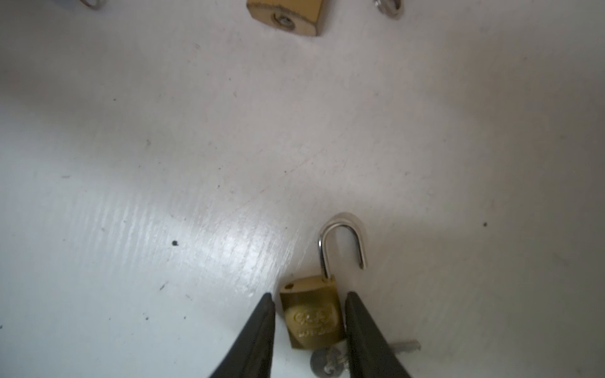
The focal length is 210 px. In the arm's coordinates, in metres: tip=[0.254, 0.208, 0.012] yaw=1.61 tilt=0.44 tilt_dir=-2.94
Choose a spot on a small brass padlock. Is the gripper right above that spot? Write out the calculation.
Small brass padlock: pixel (311, 317)
Going straight down, the gripper lands at: (307, 304)
Offset right in the image ≈ 0.002 m
Offset up in the image ≈ 0.000 m
Image right, in the arm's axes = (cos(yaw), sin(yaw)) = (cos(1.61), sin(1.61)) = (-0.039, 0.999)
Image up, in the arm's axes = (-sin(yaw), cos(yaw)) = (-0.999, -0.039)
Move = offset right · image right + offset up · image up = 0.002 · (-0.039, 0.999) + 0.000 · (-0.999, -0.039) = (0.000, 0.002) m
Target = tip + move = (0.254, 0.208) + (0.000, 0.002) = (0.254, 0.210) m
Length of the move = √(0.000² + 0.002²) = 0.002 m
Lined up (within 0.02 m)? 0.002 < 0.02, so yes
